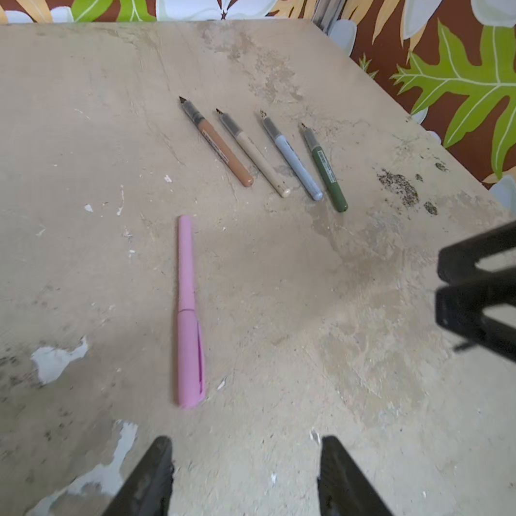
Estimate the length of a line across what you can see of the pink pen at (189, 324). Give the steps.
Physical size: about 13.8 cm
Endpoints: (187, 215), (192, 407)
Size in pixels = sqrt((192 - 187)^2 + (407 - 215)^2) = 192 px
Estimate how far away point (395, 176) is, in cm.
39.9
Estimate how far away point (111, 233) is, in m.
0.245
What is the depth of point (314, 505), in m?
0.197
